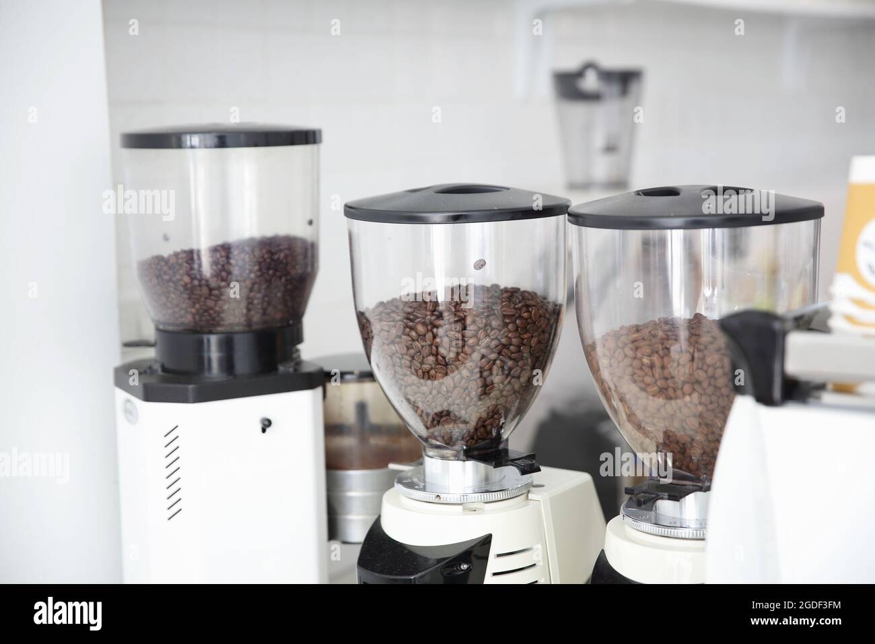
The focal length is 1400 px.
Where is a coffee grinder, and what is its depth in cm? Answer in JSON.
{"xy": [223, 358], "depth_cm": 137.5}
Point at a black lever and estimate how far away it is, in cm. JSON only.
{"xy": [508, 460], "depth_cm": 128.7}
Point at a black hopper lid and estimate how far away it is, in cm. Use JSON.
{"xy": [694, 209], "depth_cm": 111.7}
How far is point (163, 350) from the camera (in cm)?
139.6
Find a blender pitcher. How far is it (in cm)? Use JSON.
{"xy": [597, 124], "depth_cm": 217.6}
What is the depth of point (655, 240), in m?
1.122
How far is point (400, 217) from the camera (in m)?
1.214
